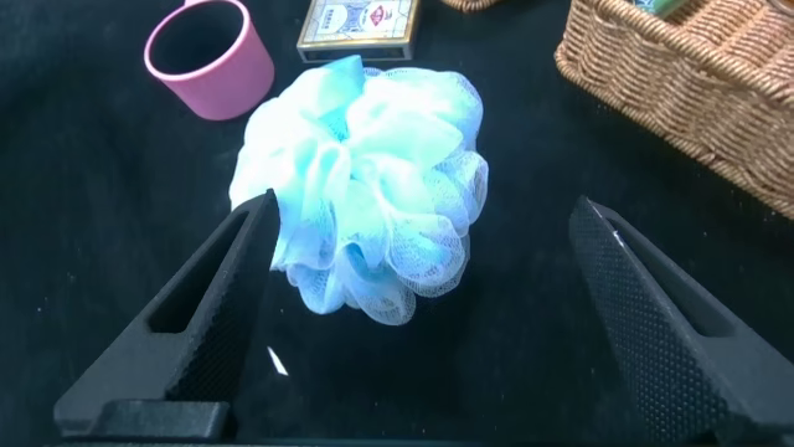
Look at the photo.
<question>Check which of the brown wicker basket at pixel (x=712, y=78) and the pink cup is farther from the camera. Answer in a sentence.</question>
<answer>Given the brown wicker basket at pixel (x=712, y=78) and the pink cup, the farther one from the lens is the pink cup.</answer>
